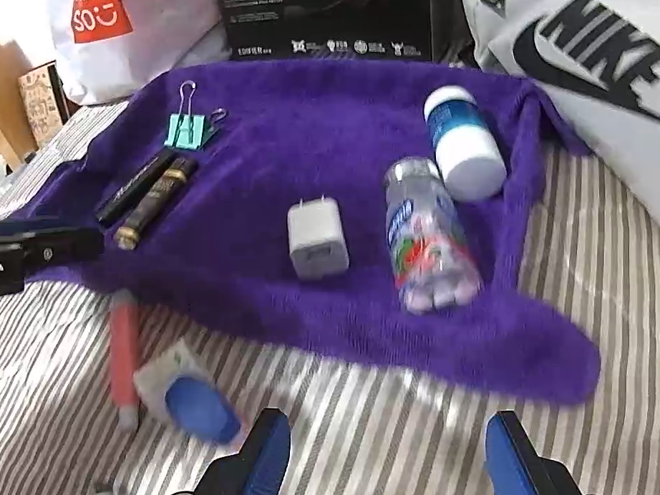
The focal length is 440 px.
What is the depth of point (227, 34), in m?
0.371
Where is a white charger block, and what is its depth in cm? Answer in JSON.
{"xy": [317, 248], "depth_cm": 20.9}
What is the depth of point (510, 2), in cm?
24.2
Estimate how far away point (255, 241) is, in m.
0.245
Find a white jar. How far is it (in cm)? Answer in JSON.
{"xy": [469, 160], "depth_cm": 22.0}
